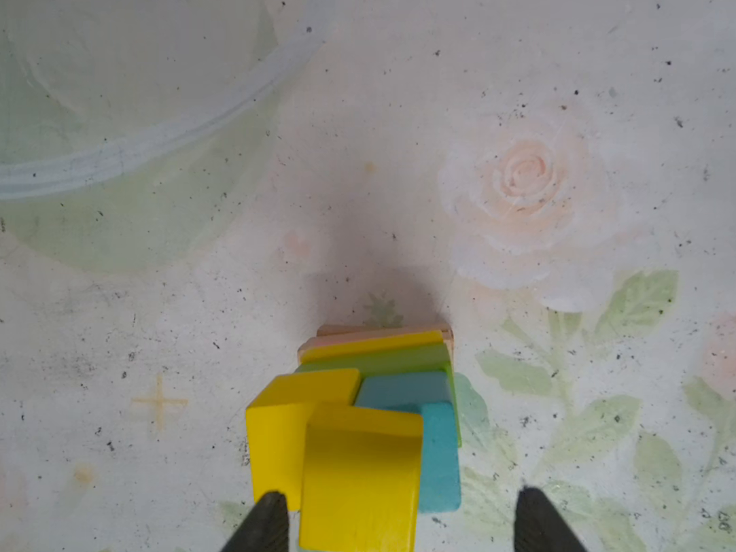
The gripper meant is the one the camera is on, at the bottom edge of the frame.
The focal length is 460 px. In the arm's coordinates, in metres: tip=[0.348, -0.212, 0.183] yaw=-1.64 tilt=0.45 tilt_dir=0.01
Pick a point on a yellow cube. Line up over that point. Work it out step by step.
Yellow cube: at (363, 445)
Spot straight below the gripper: (402, 474)
Gap right in the image ~ -0.010 m
Gap up in the image ~ 0.006 m
Image right, in the arm's axes = (cos(yaw), sin(yaw)) = (cos(-1.64), sin(-1.64)) = (-0.069, -0.998)
Image up, in the arm's axes = (-sin(yaw), cos(yaw)) = (0.998, -0.069)
Move = gap right * image right + gap up * image up = -0.010 * (-0.069, -0.998) + 0.006 * (0.998, -0.069) = (0.007, 0.010) m
Goal = tip + move = (0.348, -0.212) + (0.007, 0.010) = (0.355, -0.202) m
Distance to move = sqrt(0.007**2 + 0.010**2) = 0.012 m
Already lined up (within 0.02 m)? 0.012 < 0.02, so yes
